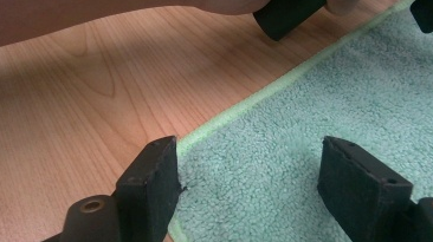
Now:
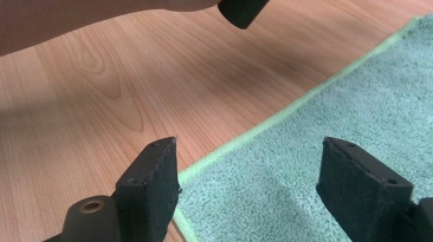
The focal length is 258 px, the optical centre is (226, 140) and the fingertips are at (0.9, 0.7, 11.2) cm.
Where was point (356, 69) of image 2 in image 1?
[373, 28]
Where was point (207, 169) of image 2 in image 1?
[195, 146]
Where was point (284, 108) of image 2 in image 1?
[288, 72]
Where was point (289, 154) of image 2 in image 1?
[295, 126]
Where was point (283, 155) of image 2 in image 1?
[288, 128]
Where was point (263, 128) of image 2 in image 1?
[263, 95]
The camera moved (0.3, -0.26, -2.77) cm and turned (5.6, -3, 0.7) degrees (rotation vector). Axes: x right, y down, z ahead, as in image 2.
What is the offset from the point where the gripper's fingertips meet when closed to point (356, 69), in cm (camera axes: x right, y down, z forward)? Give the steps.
In image 1: (373, 28)
Lens distortion: small
With the camera's turn undone = (373, 28) rotated by (-5.6, 3, -0.7) degrees = (384, 52)
Shift in x = 384 - 356 = 28 px
Pixels from centre = 384 - 226 = 158 px
Depth = (focal length × move right - pixels from centre × move ahead) / shift = (258 × 0.3 - 158 × (-2.77)) / 28 = (77.4 - (-437.66)) / 28 = 515.06 / 28 = 18.4 cm
Right of the camera = (x - centre x) × depth / focal length = (356 - 226) × 18.4 / 258 = 9.3 cm
Down from the camera = (y - centre y) × depth / focal length = (69 - 140) × 18.4 / 258 = -5.1 cm
Offset = (right, down, depth) - fingertips = (9.3, -5.1, 18.4) - (0.9, 0.7, 11.2) = (8.4, -5.8, 7.2) cm
Between the fingers? no
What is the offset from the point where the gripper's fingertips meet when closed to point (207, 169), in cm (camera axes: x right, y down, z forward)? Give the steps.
In image 1: (195, 146)
Lens distortion: small
With the camera's turn undone = (195, 146) rotated by (-5.6, 3, -0.7) degrees = (209, 172)
Shift in y = 172 - 169 = 3 px, too small to triangulate
Estimated depth ≈ 14.5 cm
Right of the camera = (x - centre x) × depth / focal length = (207 - 226) × 14.5 / 258 = -1.1 cm
Down from the camera = (y - centre y) × depth / focal length = (169 - 140) × 14.5 / 258 = 1.6 cm
Offset = (right, down, depth) - fingertips = (-1.1, 1.6, 14.5) - (0.9, 0.7, 11.2) = (-2.0, 0.9, 3.3) cm
Between the fingers? no
